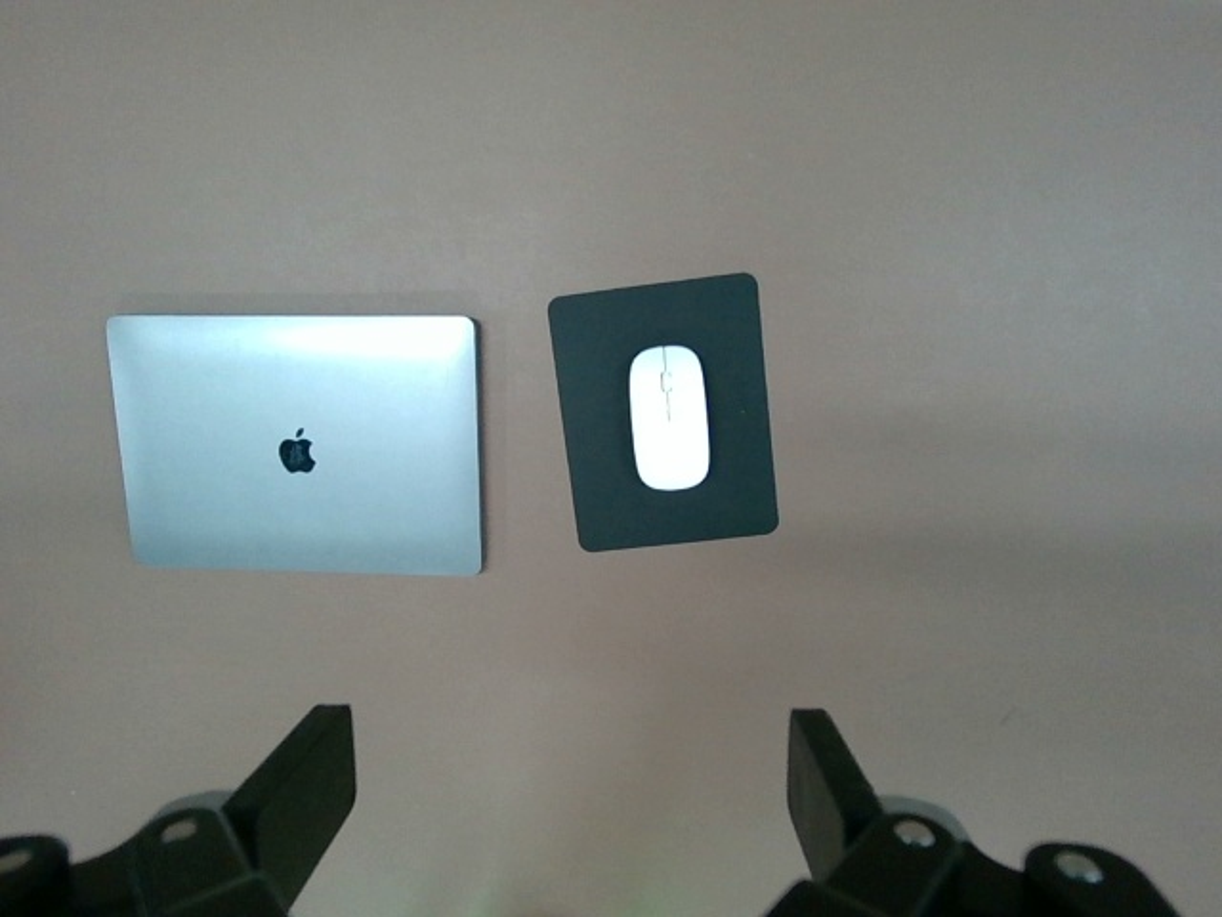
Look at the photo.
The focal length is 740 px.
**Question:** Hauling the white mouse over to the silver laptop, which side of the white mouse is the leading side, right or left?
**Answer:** left

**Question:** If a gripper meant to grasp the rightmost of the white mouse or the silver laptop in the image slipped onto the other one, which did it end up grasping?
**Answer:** the silver laptop

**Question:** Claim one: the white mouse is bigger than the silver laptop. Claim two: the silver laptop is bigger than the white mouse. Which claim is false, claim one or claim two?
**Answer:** claim one

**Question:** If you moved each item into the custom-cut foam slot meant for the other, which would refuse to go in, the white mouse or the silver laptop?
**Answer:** the silver laptop

